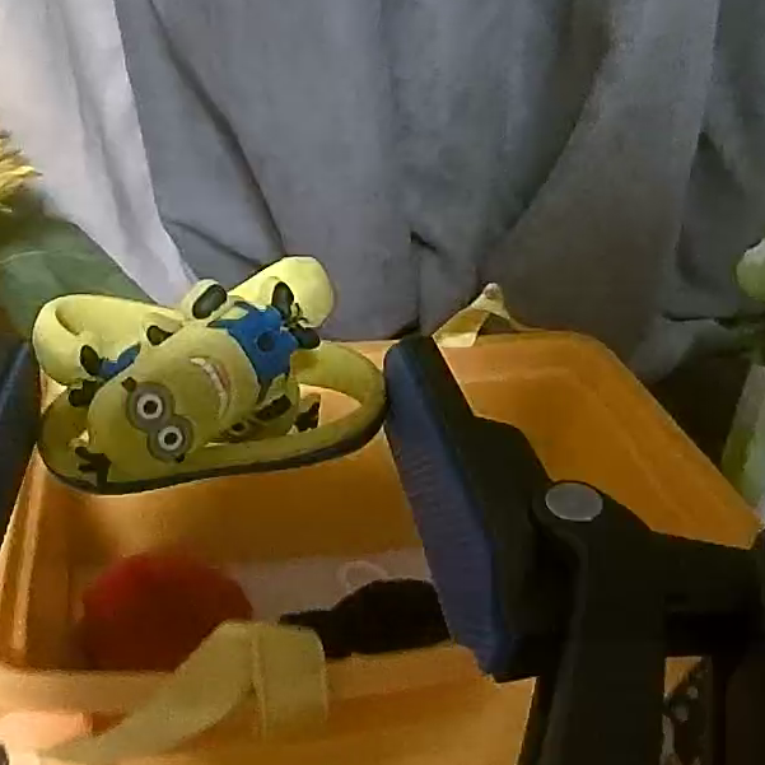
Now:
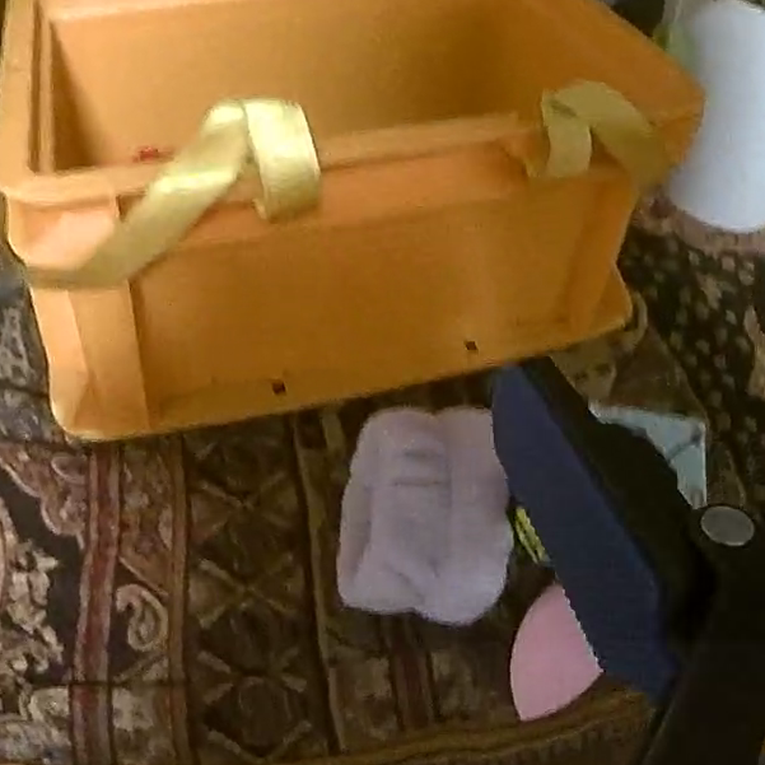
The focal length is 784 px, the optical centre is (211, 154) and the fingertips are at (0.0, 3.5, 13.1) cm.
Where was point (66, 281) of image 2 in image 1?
[31, 749]
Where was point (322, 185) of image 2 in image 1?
[330, 716]
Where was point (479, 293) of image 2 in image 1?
[490, 754]
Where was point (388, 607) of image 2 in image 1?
out of view
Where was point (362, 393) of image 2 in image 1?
out of view
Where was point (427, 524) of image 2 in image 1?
out of view
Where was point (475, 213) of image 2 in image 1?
[495, 699]
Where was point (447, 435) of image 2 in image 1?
out of view
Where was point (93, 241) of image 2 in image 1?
[62, 735]
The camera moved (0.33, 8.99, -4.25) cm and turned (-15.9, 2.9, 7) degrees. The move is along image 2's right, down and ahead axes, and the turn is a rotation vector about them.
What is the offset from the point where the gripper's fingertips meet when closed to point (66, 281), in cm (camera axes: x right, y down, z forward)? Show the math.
Same point in image 1: (31, 749)
Lens distortion: too large to triangulate
Depth: about 28.1 cm
Right of the camera: about -5.3 cm
Down from the camera: about 4.7 cm
From the fingertips = (right, down, depth) - fingertips = (-5.3, 4.7, 28.1) - (0.0, 3.5, 13.1) = (-5.3, 1.2, 15.0) cm
Between the fingers? no
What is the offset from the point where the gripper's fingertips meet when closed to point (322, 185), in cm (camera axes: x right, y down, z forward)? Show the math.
Same point in image 1: (330, 716)
Lens distortion: too large to triangulate
Depth: about 27.4 cm
Right of the camera = (x - centre x) * depth / focal length = (322 - 211) * 27.4 / 784 = 3.9 cm
Down from the camera = (y - centre y) * depth / focal length = (185 - 154) * 27.4 / 784 = 1.1 cm
From the fingertips = (right, down, depth) - fingertips = (3.9, 1.1, 27.4) - (0.0, 3.5, 13.1) = (3.9, -2.4, 14.3) cm
Between the fingers? no
